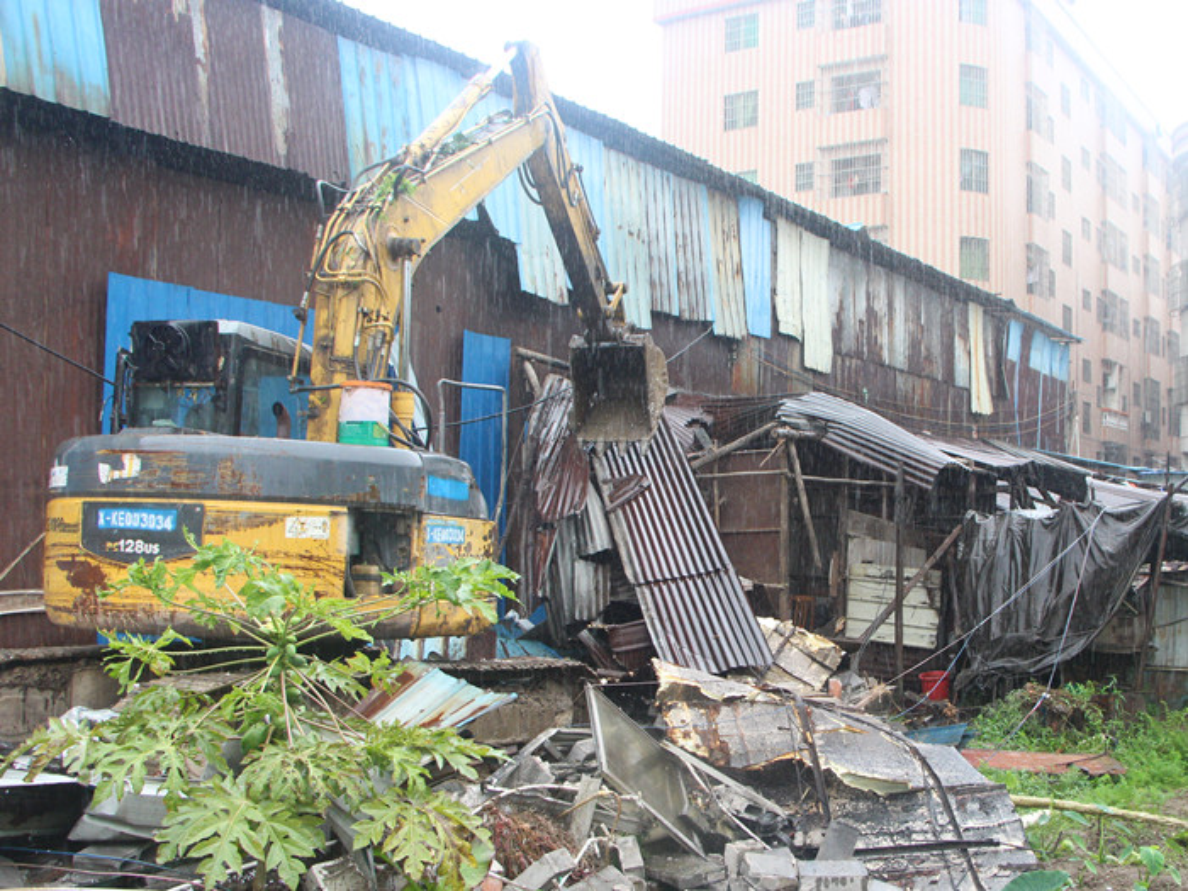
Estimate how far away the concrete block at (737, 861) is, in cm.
544.5
